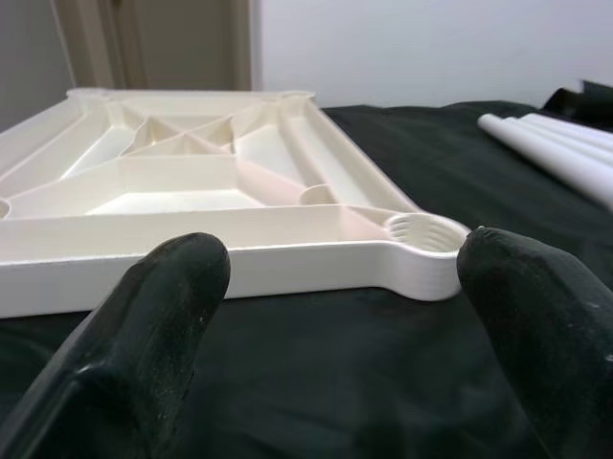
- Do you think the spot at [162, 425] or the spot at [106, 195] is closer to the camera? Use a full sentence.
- Measured from the camera, the closer of the spot at [162, 425] and the spot at [106, 195] is the spot at [162, 425].
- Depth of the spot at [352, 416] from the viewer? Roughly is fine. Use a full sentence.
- The camera is separated from the spot at [352, 416] by 163 mm.
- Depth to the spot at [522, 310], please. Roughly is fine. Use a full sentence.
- In this image, the depth of the spot at [522, 310] is roughly 73 mm.
